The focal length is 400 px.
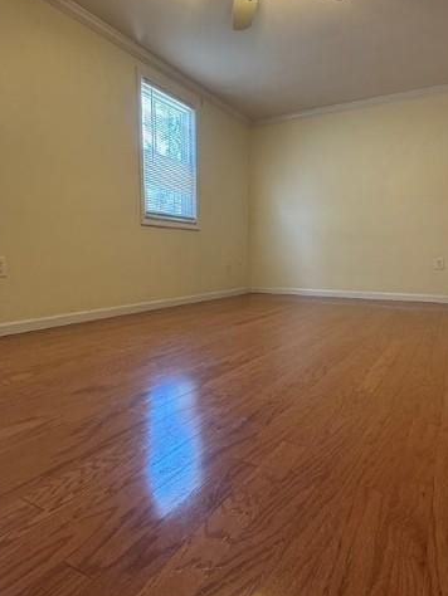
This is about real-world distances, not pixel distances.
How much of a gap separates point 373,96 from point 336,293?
2.13 meters

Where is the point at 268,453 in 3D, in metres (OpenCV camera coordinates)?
(0.12, 0.40, 1.00)

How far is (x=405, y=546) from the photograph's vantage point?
26.0 inches

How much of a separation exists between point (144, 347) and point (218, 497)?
1413 millimetres

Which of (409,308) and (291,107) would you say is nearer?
(409,308)

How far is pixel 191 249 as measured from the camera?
407 centimetres

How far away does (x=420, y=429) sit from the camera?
3.66 feet

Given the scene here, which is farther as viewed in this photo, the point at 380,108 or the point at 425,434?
the point at 380,108

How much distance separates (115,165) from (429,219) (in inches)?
123

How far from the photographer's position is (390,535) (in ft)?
2.26

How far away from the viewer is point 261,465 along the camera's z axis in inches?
36.9

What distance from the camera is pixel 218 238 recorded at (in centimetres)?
447

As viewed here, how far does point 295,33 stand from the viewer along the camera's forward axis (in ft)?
9.65

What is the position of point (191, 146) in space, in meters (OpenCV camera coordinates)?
(-0.31, -1.52, 4.01)

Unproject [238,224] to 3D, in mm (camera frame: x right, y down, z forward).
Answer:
(191, -893, 4827)

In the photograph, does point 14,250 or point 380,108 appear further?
point 380,108

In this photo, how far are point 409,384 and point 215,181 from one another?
3.40 meters

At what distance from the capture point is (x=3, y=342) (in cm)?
229

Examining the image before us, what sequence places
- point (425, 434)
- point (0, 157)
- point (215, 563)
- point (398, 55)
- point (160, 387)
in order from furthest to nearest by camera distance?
point (398, 55) > point (0, 157) > point (160, 387) > point (425, 434) > point (215, 563)

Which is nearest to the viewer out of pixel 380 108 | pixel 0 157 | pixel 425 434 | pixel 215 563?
pixel 215 563

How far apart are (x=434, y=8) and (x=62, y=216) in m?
2.86

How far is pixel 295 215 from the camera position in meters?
4.77

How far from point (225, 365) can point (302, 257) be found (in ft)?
10.6
